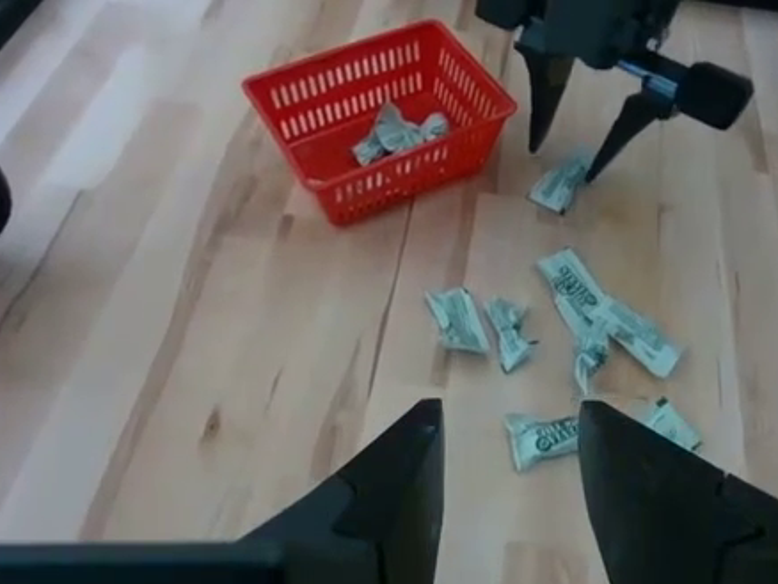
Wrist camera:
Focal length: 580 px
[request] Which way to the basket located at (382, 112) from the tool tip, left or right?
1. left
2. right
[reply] 1
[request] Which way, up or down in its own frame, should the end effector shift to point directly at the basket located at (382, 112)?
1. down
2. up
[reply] 2
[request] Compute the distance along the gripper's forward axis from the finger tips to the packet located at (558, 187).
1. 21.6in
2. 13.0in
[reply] 2
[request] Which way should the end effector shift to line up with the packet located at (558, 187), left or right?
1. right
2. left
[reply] 1
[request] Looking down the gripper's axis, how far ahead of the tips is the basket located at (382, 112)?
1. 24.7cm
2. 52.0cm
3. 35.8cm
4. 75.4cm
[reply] 3
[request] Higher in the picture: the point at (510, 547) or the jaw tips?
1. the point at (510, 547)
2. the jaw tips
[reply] 2
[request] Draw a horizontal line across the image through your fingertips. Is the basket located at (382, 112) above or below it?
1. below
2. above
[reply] 2
